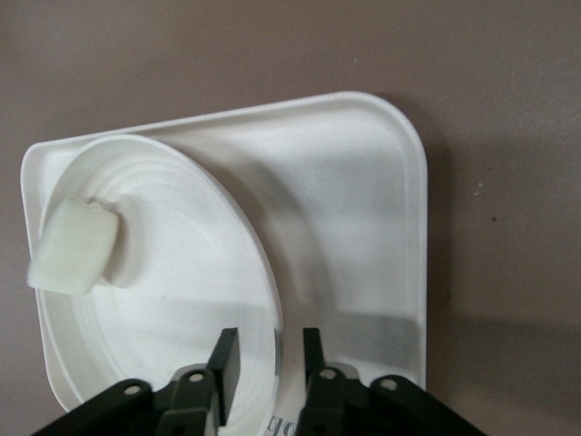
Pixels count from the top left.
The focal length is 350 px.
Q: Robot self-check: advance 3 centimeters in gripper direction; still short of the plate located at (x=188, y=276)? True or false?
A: True
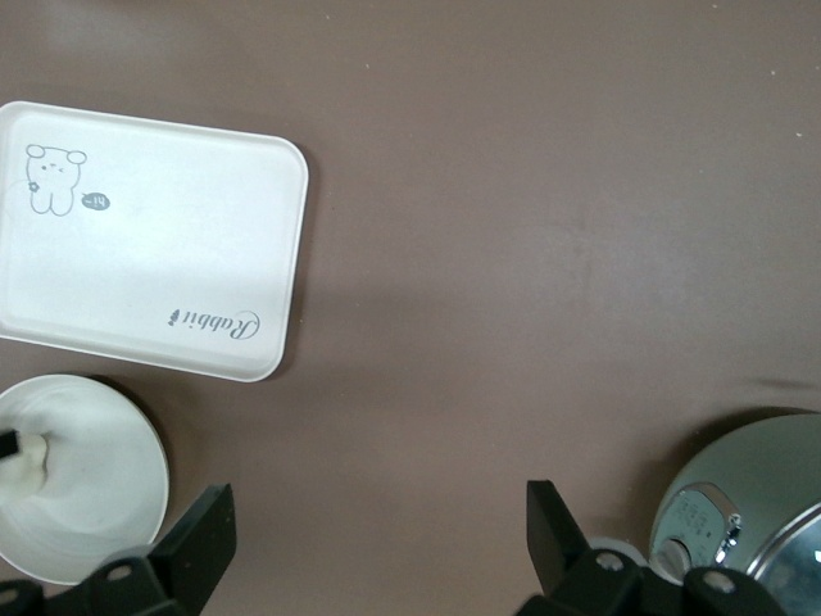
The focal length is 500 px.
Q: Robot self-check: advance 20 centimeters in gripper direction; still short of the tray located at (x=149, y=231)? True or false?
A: True
